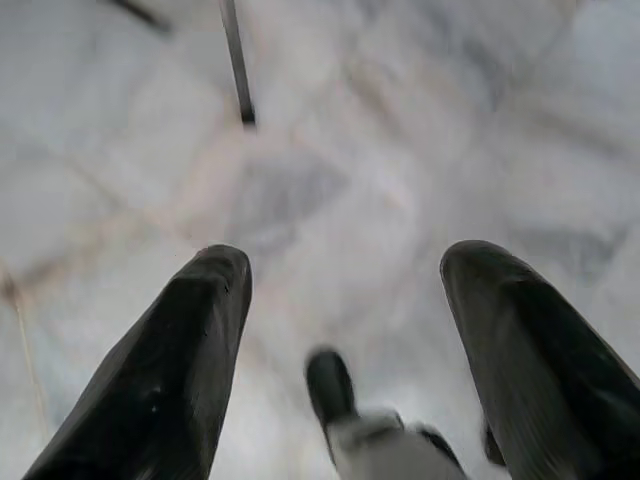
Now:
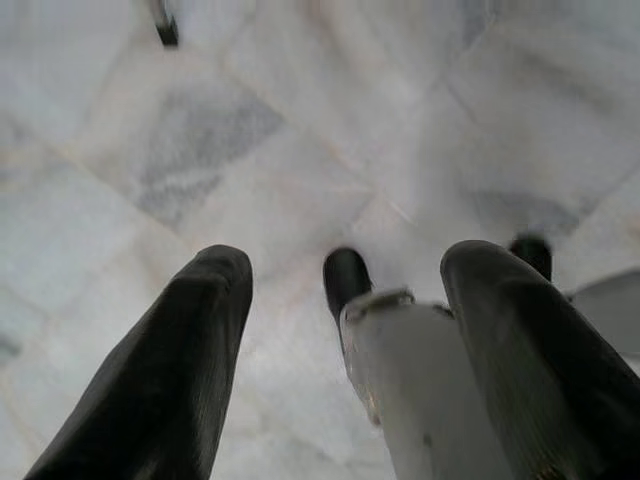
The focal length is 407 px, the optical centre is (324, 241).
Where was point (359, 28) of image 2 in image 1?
[405, 102]
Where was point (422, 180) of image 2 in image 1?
[473, 222]
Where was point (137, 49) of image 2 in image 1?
[221, 129]
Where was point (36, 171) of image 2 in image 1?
[130, 237]
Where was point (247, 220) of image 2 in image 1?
[322, 268]
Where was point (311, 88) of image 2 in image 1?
[370, 152]
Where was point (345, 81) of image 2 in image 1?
[398, 144]
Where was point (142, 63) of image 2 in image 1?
[225, 140]
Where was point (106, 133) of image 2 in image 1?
[194, 200]
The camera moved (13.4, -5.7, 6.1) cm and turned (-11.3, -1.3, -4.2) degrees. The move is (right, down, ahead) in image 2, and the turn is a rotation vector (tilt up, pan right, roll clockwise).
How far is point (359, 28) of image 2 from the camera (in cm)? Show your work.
Match in image 1: (405, 102)
Lens distortion: small
Corrected for the turn = (405, 102) rotated by (11.3, 1.3, 4.2) degrees = (437, 11)
Disparity in x = 437 - 359 = 78 px
Pixels from centre = 437 - 324 = 113 px
Depth = (focal length × move right - pixels from centre × move ahead) / disparity = (407 × 13.4 - 113 × 6.1) / 78 = (5453.8 - 689.3) / 78 = 4764.5 / 78 = 61.1 cm
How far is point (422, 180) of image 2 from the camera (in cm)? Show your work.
Match in image 1: (473, 222)
Lens distortion: small
Corrected for the turn = (473, 222) rotated by (11.3, 1.3, 4.2) degrees = (492, 151)
Disparity in x = 492 - 422 = 70 px
Pixels from centre = 492 - 324 = 168 px
Depth = (focal length × move right - pixels from centre × move ahead) / disparity = (407 × 13.4 - 168 × 6.1) / 70 = (5453.8 - 1024.8) / 70 = 4429 / 70 = 63.3 cm
